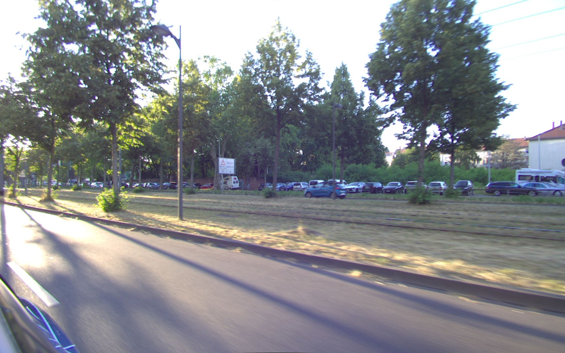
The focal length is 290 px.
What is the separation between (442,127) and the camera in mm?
22677

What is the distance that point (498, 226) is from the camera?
8.27m

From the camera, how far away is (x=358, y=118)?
28.0m

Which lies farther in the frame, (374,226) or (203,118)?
(203,118)

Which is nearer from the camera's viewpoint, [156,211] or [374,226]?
[374,226]

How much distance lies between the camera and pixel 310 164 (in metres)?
73.7

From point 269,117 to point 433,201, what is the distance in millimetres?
12500

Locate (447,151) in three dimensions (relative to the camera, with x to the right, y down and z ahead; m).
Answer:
(13.81, -1.92, 23.98)

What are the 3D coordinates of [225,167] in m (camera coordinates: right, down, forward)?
(-7.00, -1.04, 38.81)

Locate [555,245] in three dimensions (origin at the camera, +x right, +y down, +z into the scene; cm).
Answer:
(556, 136, 589)

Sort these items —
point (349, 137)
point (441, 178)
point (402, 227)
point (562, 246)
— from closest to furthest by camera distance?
point (562, 246) < point (402, 227) < point (349, 137) < point (441, 178)

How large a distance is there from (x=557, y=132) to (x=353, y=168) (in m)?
63.2

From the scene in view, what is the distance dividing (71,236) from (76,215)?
4.51 meters

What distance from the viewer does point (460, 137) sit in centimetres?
2408

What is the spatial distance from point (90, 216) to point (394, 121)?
15045 millimetres

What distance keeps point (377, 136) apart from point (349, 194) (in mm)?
9660

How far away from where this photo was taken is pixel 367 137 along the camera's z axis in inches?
1154

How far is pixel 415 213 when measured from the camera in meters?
11.9

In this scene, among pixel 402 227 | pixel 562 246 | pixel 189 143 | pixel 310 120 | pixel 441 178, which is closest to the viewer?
pixel 562 246

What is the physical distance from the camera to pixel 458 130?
83.4 feet

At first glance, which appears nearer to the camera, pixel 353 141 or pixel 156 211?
pixel 156 211

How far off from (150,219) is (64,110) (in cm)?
645

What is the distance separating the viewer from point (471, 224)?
27.9 feet
